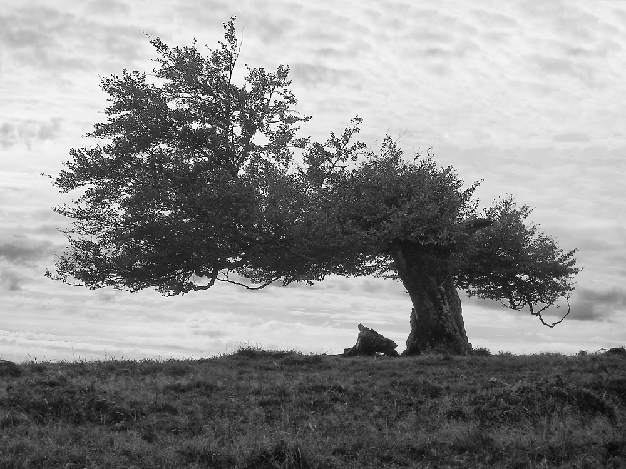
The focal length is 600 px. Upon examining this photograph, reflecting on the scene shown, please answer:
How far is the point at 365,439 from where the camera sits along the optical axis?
1368cm

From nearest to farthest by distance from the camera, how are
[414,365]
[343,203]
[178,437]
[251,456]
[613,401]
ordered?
[251,456]
[178,437]
[613,401]
[414,365]
[343,203]

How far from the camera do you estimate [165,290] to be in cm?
3033

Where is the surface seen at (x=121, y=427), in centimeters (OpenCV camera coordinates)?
(-482, 486, 1498)

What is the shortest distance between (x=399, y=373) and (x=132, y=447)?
12.6 m

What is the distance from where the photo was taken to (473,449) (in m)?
13.6

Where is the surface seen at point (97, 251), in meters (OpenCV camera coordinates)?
(-10.55, 0.81, 29.19)

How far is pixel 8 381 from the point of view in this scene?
20.2 meters

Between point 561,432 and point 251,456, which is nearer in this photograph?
point 251,456

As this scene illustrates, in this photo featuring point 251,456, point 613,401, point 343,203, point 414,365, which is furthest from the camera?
point 343,203

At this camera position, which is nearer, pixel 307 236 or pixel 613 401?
pixel 613 401

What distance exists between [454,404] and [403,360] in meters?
8.67

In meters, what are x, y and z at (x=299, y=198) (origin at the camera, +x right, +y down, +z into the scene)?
(-0.64, -1.71, 28.20)

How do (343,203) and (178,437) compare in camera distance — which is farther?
(343,203)

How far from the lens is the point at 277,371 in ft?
76.5

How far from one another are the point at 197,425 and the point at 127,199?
1601 centimetres

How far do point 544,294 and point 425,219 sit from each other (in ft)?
40.2

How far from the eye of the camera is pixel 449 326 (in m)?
31.0

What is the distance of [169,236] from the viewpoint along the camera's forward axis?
2778 cm

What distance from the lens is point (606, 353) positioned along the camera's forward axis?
27.7m

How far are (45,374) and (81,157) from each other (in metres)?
12.2

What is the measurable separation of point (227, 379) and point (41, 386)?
6003 mm

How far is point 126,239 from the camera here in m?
28.8
